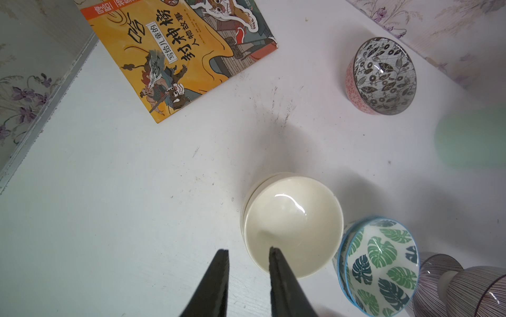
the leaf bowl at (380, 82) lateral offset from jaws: 0.237 meters to the right
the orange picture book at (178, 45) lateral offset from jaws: 0.105 meters to the left
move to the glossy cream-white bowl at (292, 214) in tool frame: 0.059 meters to the right, 0.090 meters down, 0.124 meters forward
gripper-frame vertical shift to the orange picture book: 0.106 meters up
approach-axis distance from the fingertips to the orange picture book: 0.241 meters
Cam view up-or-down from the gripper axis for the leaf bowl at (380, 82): up
